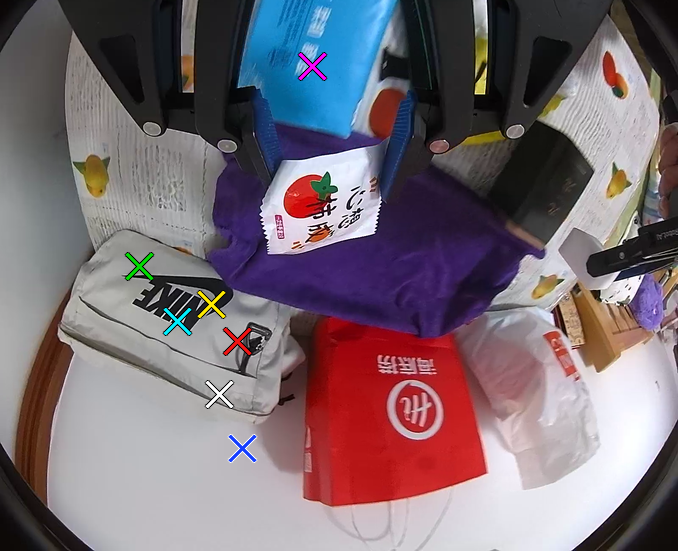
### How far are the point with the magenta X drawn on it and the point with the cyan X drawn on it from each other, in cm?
27.9

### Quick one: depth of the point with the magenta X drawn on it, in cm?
13.2

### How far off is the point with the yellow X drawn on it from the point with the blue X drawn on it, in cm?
23.2

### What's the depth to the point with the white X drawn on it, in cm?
25.5

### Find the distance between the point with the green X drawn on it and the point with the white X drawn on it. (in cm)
18.1

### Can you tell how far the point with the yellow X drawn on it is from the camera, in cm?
27.7

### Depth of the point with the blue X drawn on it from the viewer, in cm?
30.3

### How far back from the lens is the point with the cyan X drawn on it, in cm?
25.3

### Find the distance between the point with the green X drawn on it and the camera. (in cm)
25.6

